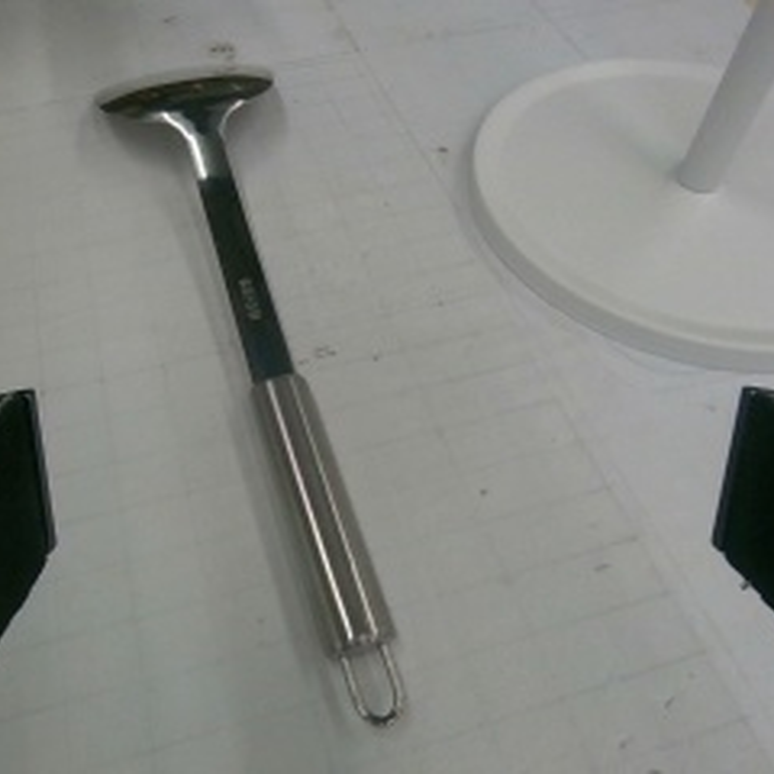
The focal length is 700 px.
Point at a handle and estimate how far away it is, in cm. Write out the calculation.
Position in the image: (356, 617)
Edges: (283, 375), (386, 724)
Apparent size = sqrt((386 - 283)**2 + (724 - 375)**2) = 364 px
Real size ~ 11.9 cm
Depth = focal length * real size / apparent size = 700 * 11.9 / 364 = 22.9 cm
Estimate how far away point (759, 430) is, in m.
0.085
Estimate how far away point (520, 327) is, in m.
0.289
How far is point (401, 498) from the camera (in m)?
0.245
